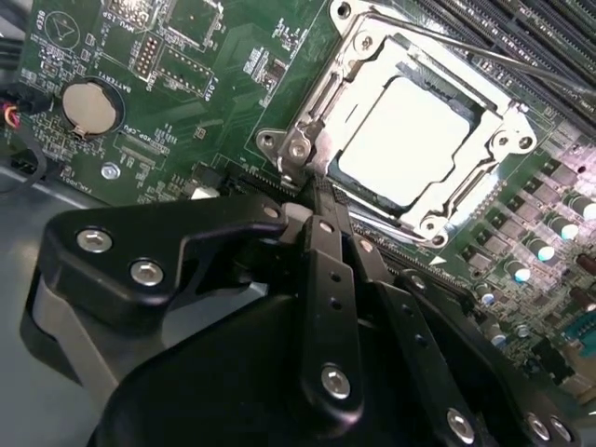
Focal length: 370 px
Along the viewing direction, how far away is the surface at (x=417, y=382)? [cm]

From where the picture was taken, the surface at (x=417, y=382) is about 7.3 centimeters away.

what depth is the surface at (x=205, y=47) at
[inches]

Along the camera's viewing axis, the surface at (x=205, y=47) is 5.5 inches out.

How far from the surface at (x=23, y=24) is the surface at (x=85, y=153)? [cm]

The distance from the surface at (x=85, y=153) to the surface at (x=23, y=24) is 5.3 centimeters.

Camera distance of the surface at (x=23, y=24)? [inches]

The distance between the lens and the surface at (x=23, y=24) is 5.7 inches.

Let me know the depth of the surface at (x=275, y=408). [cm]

From where the picture was taken, the surface at (x=275, y=408) is about 6.3 centimeters away.

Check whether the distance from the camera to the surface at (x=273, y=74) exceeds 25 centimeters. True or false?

False.

